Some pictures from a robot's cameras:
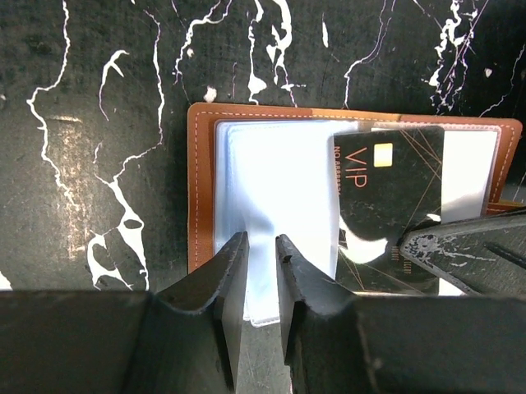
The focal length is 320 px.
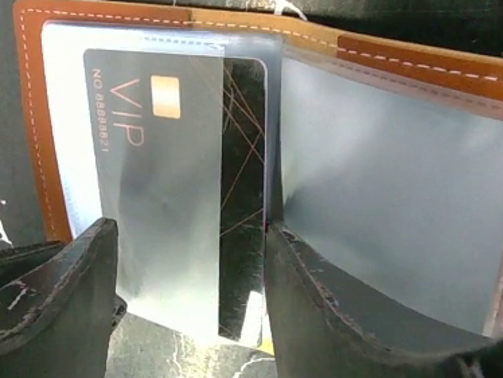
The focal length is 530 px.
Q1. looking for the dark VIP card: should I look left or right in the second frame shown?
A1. left

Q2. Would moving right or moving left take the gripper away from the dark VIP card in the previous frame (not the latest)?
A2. left

